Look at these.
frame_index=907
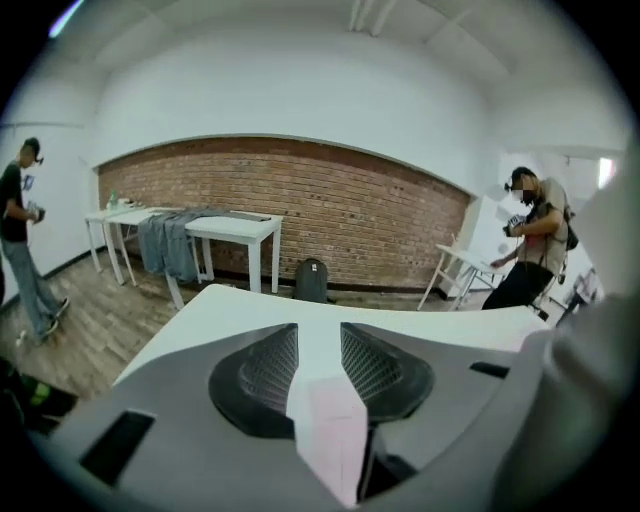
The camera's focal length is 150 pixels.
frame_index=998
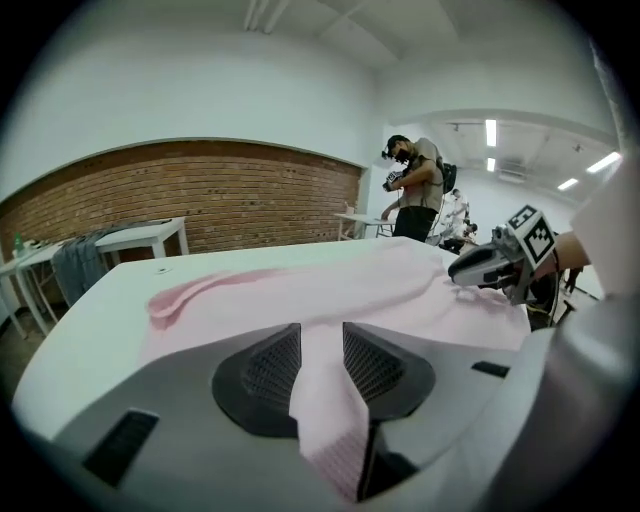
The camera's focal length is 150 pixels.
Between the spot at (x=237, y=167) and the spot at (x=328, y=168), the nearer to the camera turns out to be the spot at (x=237, y=167).
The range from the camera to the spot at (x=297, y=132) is 1249 mm.
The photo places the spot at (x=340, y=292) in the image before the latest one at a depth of 1632 mm.
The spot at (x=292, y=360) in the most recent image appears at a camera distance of 85 mm.
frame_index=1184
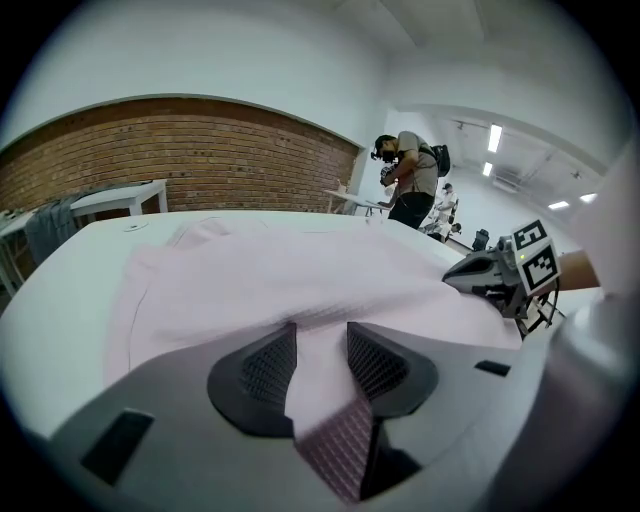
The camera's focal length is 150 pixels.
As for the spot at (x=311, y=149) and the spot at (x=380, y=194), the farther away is the spot at (x=380, y=194).
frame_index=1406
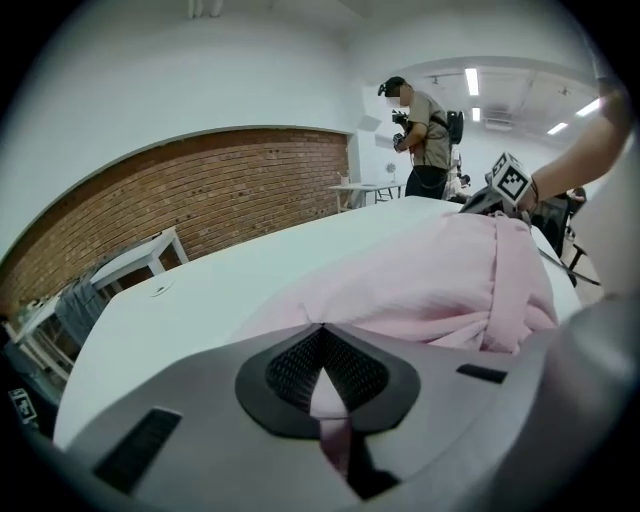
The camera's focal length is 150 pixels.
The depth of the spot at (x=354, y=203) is 1910 mm.
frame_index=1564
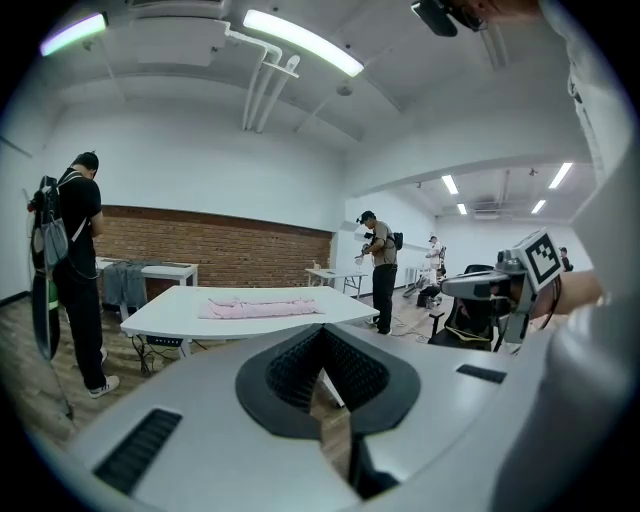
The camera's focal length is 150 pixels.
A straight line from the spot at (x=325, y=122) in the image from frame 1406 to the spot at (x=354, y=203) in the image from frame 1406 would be 1046 mm long.
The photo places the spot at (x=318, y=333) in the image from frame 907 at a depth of 240 mm.
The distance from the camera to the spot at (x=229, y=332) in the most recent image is 448 mm.
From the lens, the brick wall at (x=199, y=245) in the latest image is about 1664 mm away.
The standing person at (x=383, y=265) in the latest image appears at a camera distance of 1816 mm.
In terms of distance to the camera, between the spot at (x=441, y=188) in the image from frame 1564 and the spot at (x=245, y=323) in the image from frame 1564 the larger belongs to the spot at (x=441, y=188) in the image from frame 1564.
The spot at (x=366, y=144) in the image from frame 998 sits 1713 mm from the camera.
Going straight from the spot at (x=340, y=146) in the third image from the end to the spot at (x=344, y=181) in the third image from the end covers 480 mm.
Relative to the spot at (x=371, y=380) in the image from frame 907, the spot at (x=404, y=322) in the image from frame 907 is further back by 214 mm.
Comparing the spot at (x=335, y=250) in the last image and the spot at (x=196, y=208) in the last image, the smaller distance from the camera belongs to the spot at (x=196, y=208) in the last image.
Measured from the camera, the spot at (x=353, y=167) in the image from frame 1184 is 1943 mm away.
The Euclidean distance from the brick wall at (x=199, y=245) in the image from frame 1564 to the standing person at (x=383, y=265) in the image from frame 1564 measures 2408 mm.
